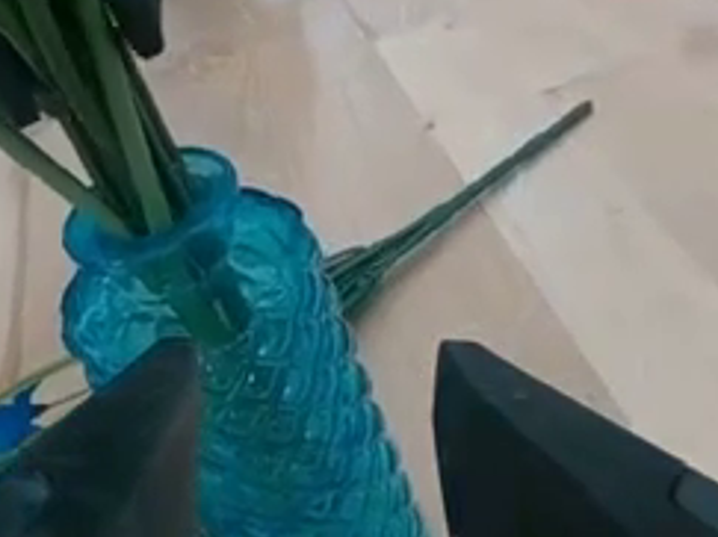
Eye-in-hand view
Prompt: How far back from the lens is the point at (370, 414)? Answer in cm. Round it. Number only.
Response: 20

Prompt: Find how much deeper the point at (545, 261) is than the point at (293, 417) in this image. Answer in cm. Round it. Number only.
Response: 15

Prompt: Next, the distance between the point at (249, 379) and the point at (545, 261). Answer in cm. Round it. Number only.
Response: 18

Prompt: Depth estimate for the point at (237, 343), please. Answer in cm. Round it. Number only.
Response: 17

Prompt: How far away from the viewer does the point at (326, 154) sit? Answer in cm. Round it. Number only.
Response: 41

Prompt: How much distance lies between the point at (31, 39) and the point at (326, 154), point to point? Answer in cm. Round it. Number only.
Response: 29

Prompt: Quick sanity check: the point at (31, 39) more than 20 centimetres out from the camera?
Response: No.

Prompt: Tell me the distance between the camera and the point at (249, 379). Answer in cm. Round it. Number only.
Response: 17

